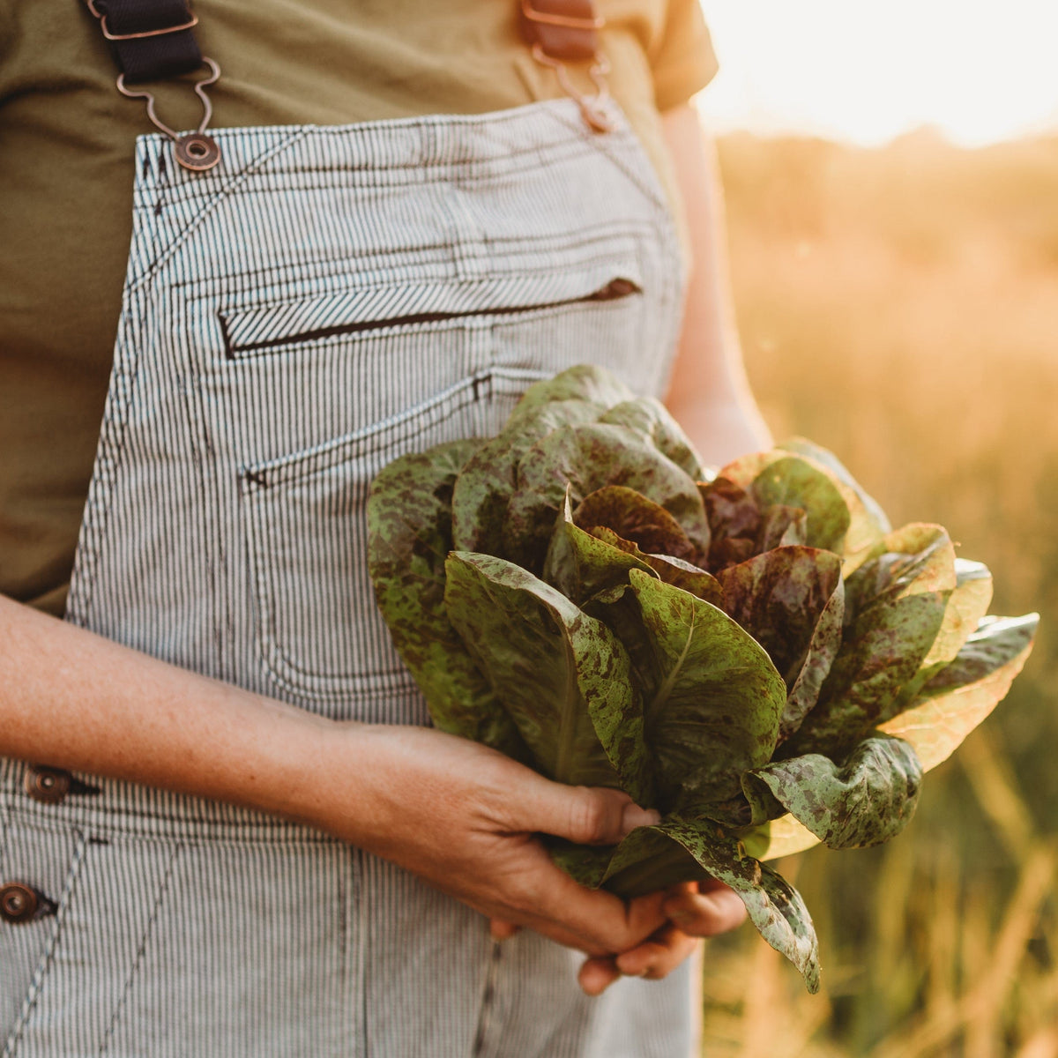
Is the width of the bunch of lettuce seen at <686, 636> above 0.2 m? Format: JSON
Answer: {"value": true}
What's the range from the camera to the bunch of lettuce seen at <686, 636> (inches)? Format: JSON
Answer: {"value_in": 20.6}
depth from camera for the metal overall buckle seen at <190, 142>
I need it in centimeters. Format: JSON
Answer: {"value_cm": 58.2}
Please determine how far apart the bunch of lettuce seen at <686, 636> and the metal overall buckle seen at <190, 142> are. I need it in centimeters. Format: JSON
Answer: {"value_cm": 28.3}
